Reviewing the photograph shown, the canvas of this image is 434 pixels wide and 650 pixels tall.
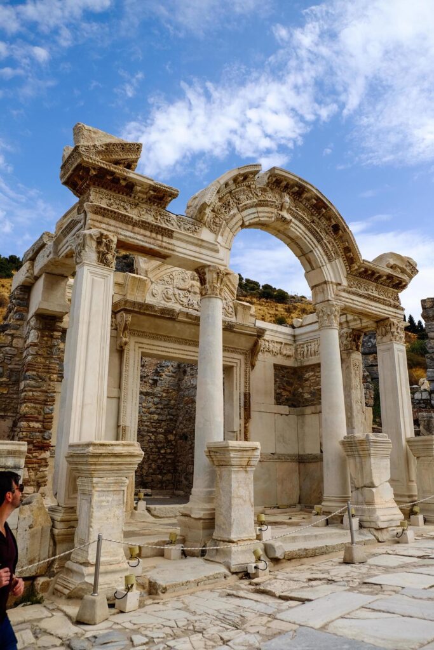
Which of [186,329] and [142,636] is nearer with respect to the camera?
[142,636]

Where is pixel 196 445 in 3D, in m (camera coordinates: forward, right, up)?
(8.35, -0.34, -1.98)

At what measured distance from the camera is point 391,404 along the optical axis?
469 inches

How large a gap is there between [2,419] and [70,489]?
3.81 m

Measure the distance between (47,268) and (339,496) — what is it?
281 inches

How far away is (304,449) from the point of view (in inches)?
529

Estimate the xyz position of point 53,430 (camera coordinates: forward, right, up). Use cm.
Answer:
(976, -313, -203)

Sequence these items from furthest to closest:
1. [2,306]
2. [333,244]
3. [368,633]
[2,306] > [333,244] > [368,633]

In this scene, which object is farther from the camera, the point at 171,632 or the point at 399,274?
the point at 399,274

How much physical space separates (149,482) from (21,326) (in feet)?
24.7

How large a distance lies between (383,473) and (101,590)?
6228 millimetres

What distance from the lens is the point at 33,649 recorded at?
4.13 meters

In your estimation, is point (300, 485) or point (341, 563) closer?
point (341, 563)

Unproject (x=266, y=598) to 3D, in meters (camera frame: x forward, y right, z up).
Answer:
(5.38, 0.52, -2.89)

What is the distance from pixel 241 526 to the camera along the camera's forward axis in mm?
6949

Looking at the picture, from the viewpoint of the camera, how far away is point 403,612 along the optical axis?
4633 millimetres

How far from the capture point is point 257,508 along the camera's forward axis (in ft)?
39.3

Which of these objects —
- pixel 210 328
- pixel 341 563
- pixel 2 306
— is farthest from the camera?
pixel 2 306

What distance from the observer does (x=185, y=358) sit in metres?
11.8

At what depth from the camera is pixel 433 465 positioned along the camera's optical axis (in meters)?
11.0

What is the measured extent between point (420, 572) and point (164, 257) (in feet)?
19.7

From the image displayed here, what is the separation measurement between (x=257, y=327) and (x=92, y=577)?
8105mm

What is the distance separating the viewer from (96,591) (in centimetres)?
498
